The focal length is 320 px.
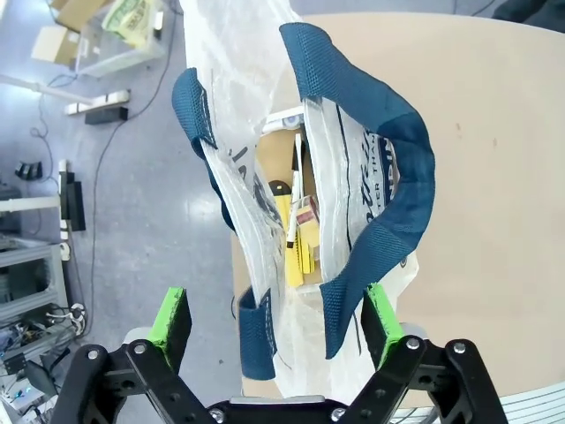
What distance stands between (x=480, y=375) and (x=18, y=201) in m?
1.806

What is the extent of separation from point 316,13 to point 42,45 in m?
1.522

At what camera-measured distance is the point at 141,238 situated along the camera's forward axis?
1.408 meters

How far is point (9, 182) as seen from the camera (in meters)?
1.643

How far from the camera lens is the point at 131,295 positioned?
1.462m

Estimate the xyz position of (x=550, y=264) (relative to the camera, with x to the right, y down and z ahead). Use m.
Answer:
(0.398, 0.071, 0.352)

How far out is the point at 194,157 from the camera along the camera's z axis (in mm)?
1304

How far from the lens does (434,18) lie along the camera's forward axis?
1.146 feet

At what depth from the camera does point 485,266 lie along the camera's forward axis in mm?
378

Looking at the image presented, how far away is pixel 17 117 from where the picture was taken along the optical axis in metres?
1.579

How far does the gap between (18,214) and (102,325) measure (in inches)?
38.44

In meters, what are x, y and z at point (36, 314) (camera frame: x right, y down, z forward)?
(-1.420, 0.568, 1.405)

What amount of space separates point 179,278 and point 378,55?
4.163 ft

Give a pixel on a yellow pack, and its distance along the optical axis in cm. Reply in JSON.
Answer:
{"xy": [307, 258], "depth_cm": 40.1}

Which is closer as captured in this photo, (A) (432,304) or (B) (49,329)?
(A) (432,304)

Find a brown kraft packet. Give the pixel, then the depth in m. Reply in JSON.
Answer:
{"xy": [278, 158], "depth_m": 0.412}

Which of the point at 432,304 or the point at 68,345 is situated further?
the point at 68,345

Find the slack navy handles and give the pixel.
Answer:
[413,177]

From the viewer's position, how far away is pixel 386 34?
14.52 inches

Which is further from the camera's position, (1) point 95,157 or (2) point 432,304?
(1) point 95,157
